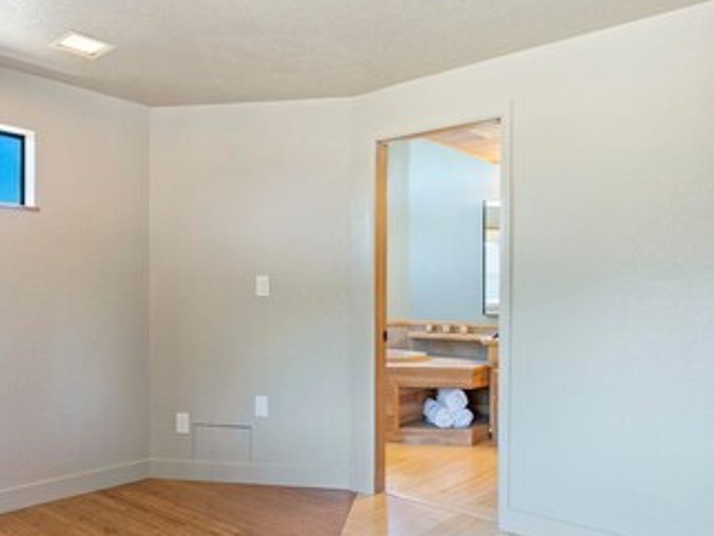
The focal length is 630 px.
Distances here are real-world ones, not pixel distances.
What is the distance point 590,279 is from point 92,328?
8.86 ft

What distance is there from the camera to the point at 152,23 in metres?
2.71

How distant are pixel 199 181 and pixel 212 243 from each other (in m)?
0.40

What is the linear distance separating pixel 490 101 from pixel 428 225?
2.69m

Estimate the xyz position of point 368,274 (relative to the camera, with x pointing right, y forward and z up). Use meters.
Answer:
(0.06, 3.61, -0.05)

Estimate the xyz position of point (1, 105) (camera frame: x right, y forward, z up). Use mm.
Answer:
(-1834, 3207, 827)

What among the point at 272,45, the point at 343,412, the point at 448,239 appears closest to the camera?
the point at 272,45

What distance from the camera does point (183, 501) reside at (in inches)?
133

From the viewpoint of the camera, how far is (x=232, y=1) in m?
2.52

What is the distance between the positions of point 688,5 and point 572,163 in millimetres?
723

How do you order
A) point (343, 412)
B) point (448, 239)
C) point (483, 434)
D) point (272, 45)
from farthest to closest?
point (448, 239)
point (483, 434)
point (343, 412)
point (272, 45)

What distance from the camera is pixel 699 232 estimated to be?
101 inches

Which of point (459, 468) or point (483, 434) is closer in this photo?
point (459, 468)

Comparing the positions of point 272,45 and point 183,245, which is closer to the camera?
point 272,45

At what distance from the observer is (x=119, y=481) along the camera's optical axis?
3.65 meters

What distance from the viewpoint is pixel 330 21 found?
2.71 metres

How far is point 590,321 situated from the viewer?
9.25 feet

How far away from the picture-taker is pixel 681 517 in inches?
100

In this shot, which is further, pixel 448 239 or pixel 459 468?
pixel 448 239

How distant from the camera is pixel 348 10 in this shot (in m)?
2.61

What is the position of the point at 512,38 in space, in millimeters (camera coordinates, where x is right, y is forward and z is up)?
(691, 2923, 1021)

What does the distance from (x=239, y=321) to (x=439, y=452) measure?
184 centimetres

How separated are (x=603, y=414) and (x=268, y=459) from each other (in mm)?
1966
